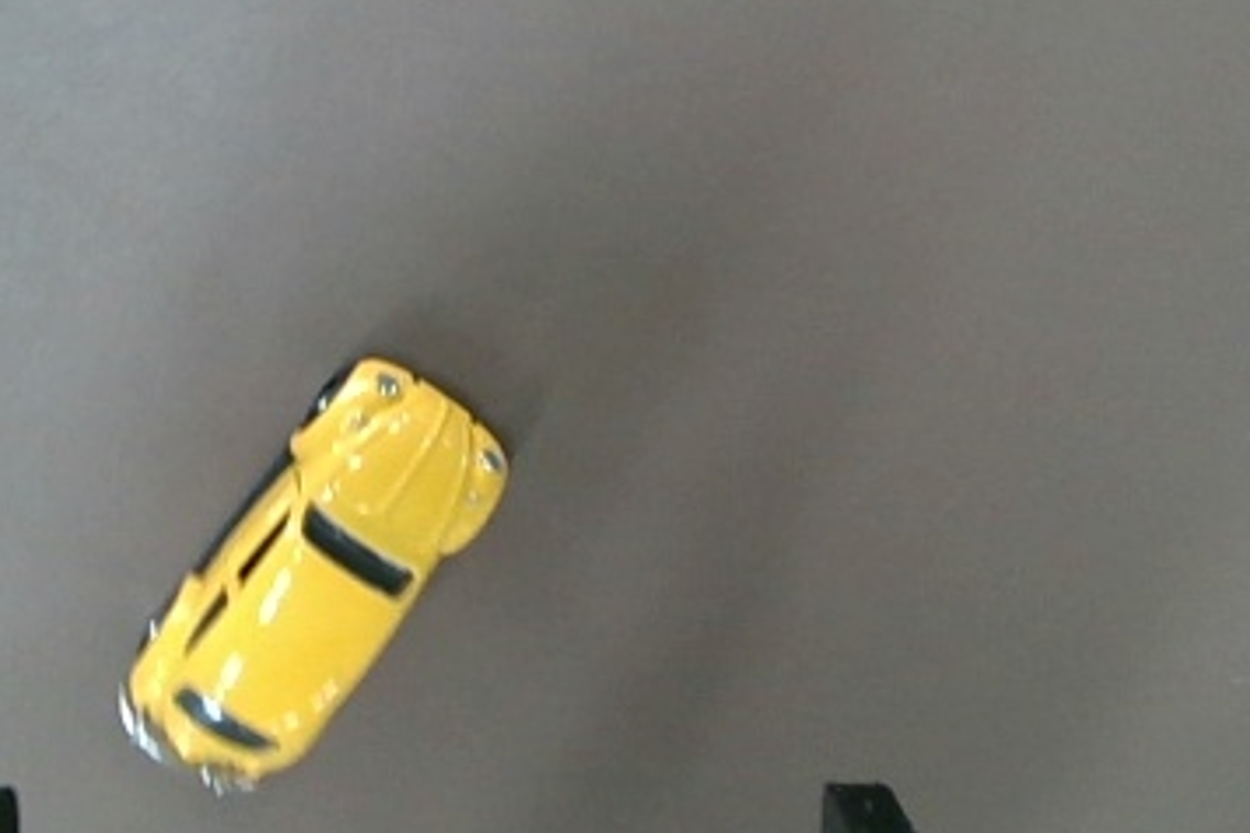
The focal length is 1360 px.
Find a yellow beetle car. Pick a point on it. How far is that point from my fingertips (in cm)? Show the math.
Where the fingertips would meet: at (426, 815), depth ≈ 16.4 cm
Yellow beetle car: at (386, 481), depth ≈ 31.5 cm
Ahead = object depth − fingertip depth = 31.5 − 16.4 = 15.1 cm
Right of the fingertips ≈ -1.9 cm
Down from the fingertips ≈ -2.1 cm
Total distance = √(ahead² + right² + down²) = √(15.1² + (-1.9)² + (-2.1)²) = 15.4 cm
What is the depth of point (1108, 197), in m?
0.361
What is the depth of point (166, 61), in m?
0.318
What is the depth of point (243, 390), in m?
0.332
